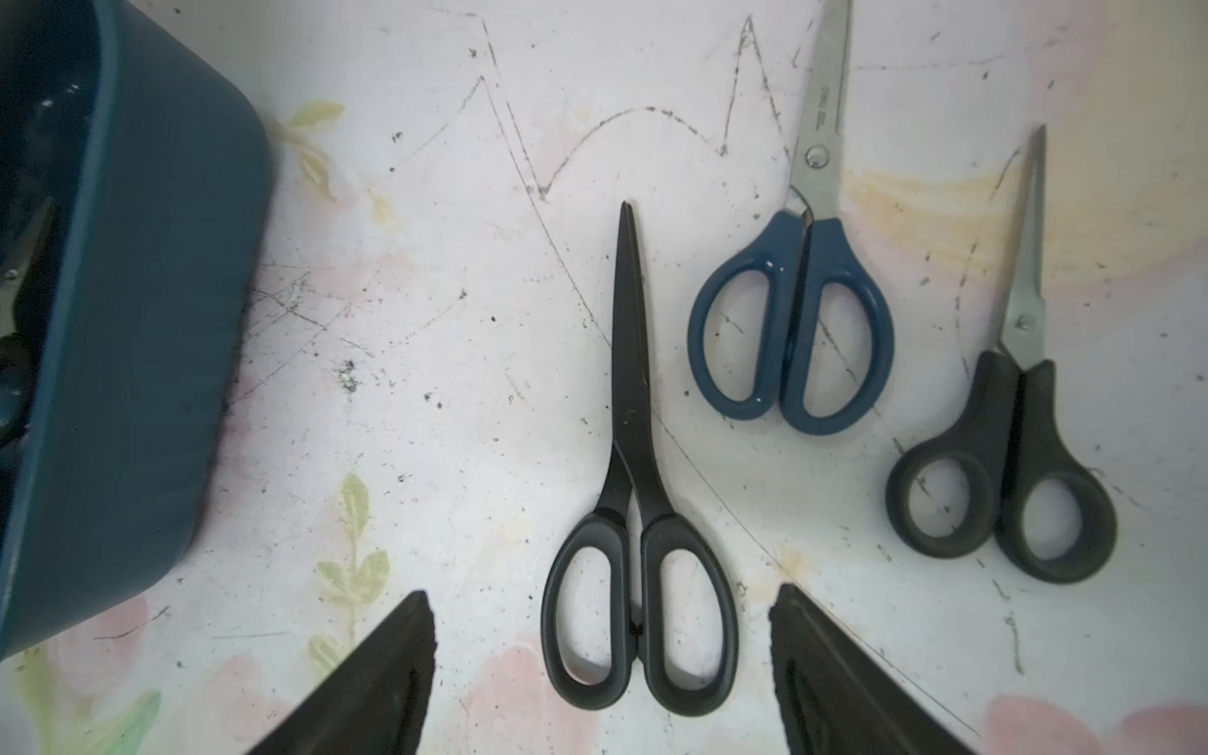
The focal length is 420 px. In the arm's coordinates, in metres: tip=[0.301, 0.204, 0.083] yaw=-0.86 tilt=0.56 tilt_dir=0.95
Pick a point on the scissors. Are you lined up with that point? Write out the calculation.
Scissors: pixel (635, 640)
Where the gripper would land: (625, 531)
Error right in the image ≈ 0.004 m
Error up in the image ≈ -0.039 m
Image right, in the arm's axes = (cos(yaw), sin(yaw)) = (cos(-0.86), sin(-0.86)) = (0.652, -0.758)
Image up, in the arm's axes = (-sin(yaw), cos(yaw)) = (0.758, 0.652)
Move = error right × image right + error up × image up = 0.004 × (0.652, -0.758) + (-0.039) × (0.758, 0.652) = (-0.027, -0.028) m
Target = tip + move = (0.301, 0.204) + (-0.027, -0.028) = (0.274, 0.176) m
Length of the move = √((-0.027)² + (-0.028)²) = 0.039 m
Lined up (within 0.02 m)? 0.039 ≥ 0.02, so no
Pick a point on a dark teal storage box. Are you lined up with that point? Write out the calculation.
Dark teal storage box: pixel (161, 211)
Where the gripper would land: (625, 531)
Error right in the image ≈ -0.162 m
Error up in the image ≈ 0.105 m
Image right, in the arm's axes = (cos(yaw), sin(yaw)) = (cos(-0.86), sin(-0.86)) = (0.652, -0.758)
Image up, in the arm's axes = (-sin(yaw), cos(yaw)) = (0.758, 0.652)
Move = error right × image right + error up × image up = -0.162 × (0.652, -0.758) + 0.105 × (0.758, 0.652) = (-0.026, 0.191) m
Target = tip + move = (0.301, 0.204) + (-0.026, 0.191) = (0.275, 0.395) m
Length of the move = √((-0.026)² + 0.191²) = 0.193 m
Lined up (within 0.02 m)? 0.193 ≥ 0.02, so no
